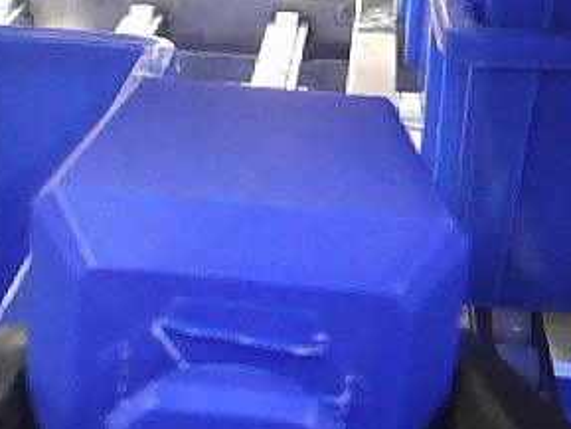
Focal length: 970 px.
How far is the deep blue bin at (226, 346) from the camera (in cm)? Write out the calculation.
Real span ~ 4.3 cm
Opposite edges: (34, 330), (453, 367)
Apparent span = sqrt((453 - 34)**2 + (367 - 330)**2) = 421 px
Depth = focal length * real span / apparent span = 970 * 4.3 / 421 = 9.9 cm
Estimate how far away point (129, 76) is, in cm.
47.3
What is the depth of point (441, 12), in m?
0.492
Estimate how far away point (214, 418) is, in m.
0.088
